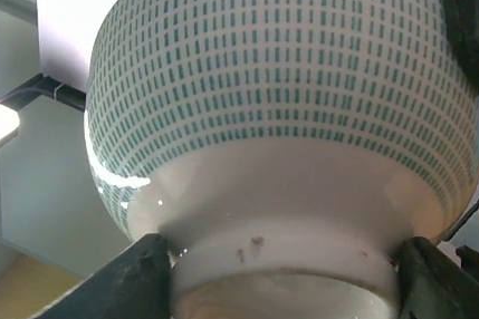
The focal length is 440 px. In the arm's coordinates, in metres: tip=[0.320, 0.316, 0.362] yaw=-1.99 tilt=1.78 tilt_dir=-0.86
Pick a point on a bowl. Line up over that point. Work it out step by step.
Bowl: pixel (286, 115)
Going straight down, the gripper lands at: (286, 250)
Error right in the picture ≈ 0.028 m
Error up in the picture ≈ -0.020 m, ignoring height (the point only appears above the landing spot because of the viewpoint)
Picture right, in the arm's axes = (cos(yaw), sin(yaw)) = (cos(-1.99), sin(-1.99)) = (-0.407, -0.913)
Picture up, in the arm's axes = (-sin(yaw), cos(yaw)) = (0.913, -0.407)
Move = error right · picture right + error up · picture up = 0.028 · (-0.407, -0.913) + (-0.020) · (0.913, -0.407) = (-0.030, -0.017) m
Target = tip + move = (0.320, 0.316) + (-0.030, -0.017) = (0.290, 0.299) m
Length of the move = √((-0.030)² + (-0.017)²) = 0.034 m
Already lined up (within 0.02 m)? 0.034 ≥ 0.02, so no
